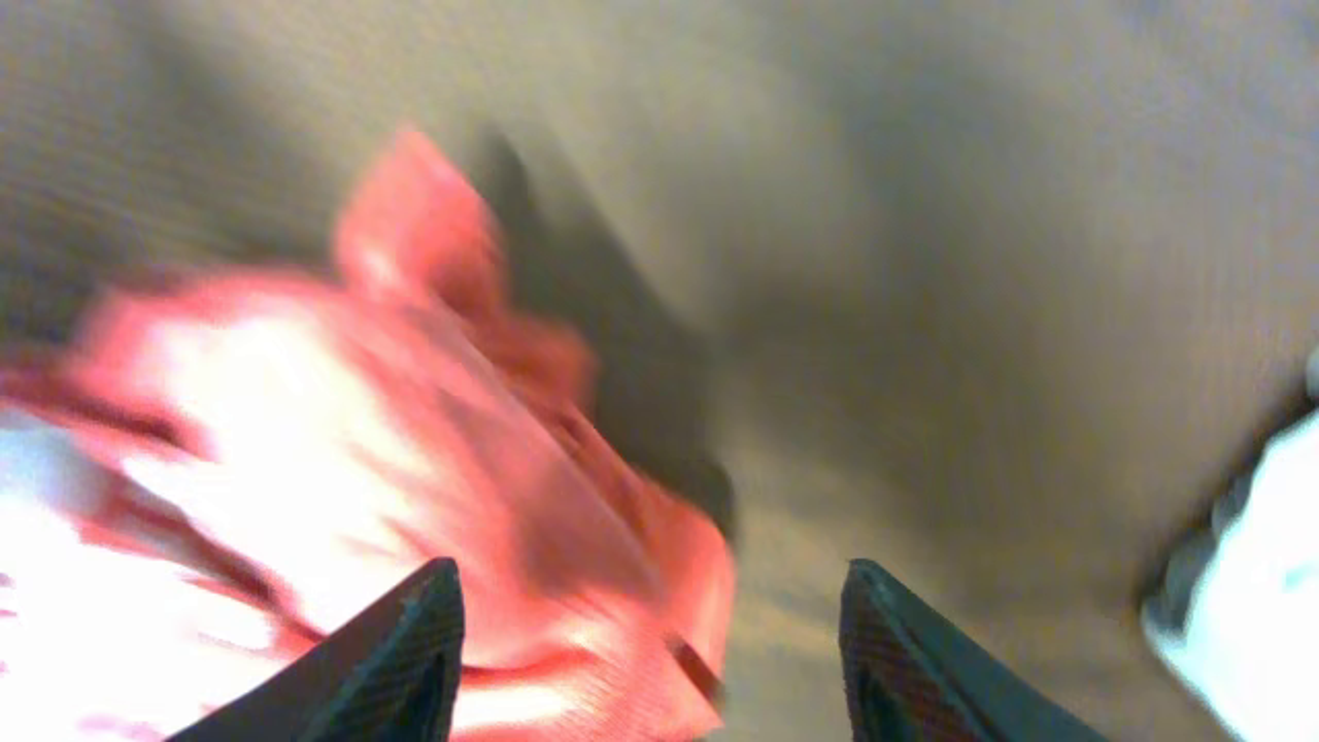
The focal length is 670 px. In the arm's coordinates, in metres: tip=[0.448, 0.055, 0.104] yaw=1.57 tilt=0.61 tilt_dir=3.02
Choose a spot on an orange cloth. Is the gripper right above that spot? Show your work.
Orange cloth: at (475, 475)
Spot straight below the gripper: (622, 546)
Offset right in the image ≈ -0.039 m
Offset up in the image ≈ 0.020 m
Image right, in the arm's axes = (cos(yaw), sin(yaw)) = (cos(1.57), sin(1.57)) = (0.001, 1.000)
Image up, in the arm's axes = (-sin(yaw), cos(yaw)) = (-1.000, 0.001)
Move = offset right × image right + offset up × image up = -0.039 × (0.001, 1.000) + 0.020 × (-1.000, 0.001) = (-0.020, -0.039) m
Target = tip + move = (0.448, 0.055) + (-0.020, -0.039) = (0.428, 0.016) m
Length of the move = √((-0.020)² + (-0.039)²) = 0.044 m
Lined up (within 0.02 m)? 0.044 ≥ 0.02, so no
